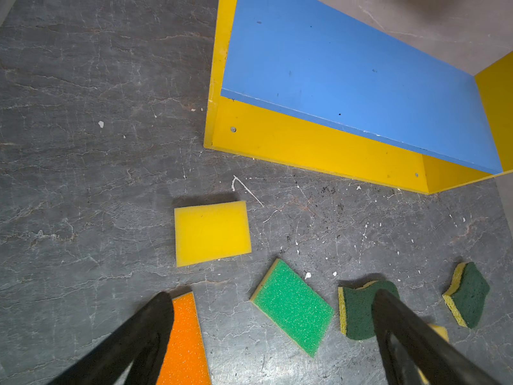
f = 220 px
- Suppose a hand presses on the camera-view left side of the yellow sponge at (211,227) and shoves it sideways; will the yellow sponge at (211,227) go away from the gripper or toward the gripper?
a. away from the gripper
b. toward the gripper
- b. toward the gripper
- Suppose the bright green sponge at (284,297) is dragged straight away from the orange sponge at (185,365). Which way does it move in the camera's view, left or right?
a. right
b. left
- a. right
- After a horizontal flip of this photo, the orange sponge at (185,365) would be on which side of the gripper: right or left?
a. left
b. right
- b. right
